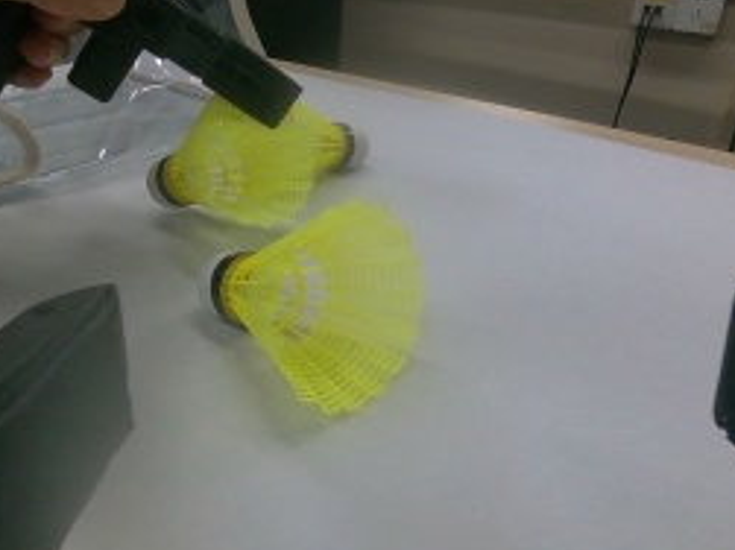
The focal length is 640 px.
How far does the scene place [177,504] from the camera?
17.0 centimetres

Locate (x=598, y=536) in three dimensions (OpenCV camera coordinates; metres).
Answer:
(0.060, 0.068, 0.165)

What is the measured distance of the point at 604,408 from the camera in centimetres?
20.6

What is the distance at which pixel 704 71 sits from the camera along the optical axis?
1531 millimetres

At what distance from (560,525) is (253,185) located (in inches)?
8.56

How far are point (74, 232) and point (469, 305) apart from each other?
0.19m

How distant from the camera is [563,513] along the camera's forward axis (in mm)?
171

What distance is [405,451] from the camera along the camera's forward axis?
0.618 ft

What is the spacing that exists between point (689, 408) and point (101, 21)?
25.2cm

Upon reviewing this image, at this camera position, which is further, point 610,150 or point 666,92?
point 666,92

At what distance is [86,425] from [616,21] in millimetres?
1799

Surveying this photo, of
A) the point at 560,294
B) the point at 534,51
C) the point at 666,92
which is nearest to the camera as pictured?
the point at 560,294

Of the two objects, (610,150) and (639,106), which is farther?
(639,106)

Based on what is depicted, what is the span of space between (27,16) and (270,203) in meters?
0.13

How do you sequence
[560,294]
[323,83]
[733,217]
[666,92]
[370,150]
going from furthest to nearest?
[666,92] → [323,83] → [370,150] → [733,217] → [560,294]

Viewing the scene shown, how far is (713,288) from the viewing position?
272mm

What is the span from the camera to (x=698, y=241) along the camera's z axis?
30.8 cm

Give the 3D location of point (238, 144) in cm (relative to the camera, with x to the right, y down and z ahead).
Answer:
(-6.3, -6.4, 30.9)

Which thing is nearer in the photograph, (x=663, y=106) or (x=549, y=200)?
(x=549, y=200)

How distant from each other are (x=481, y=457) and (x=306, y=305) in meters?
0.08

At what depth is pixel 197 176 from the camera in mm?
307

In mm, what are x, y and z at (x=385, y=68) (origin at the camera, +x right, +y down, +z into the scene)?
(58, -683, 2093)

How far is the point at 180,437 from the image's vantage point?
0.625 ft
